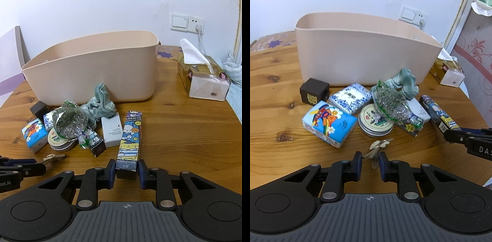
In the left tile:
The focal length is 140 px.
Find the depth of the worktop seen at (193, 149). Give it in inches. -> Roughly 7.6 inches.
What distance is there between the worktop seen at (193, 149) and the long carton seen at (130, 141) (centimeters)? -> Roughly 11.2 centimeters.
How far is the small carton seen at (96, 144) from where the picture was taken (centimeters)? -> Roughly 19.0 centimeters.
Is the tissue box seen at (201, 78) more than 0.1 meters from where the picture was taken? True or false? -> True.
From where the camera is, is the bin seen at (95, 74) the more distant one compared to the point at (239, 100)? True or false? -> False.
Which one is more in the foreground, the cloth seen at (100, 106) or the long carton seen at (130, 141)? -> The long carton.
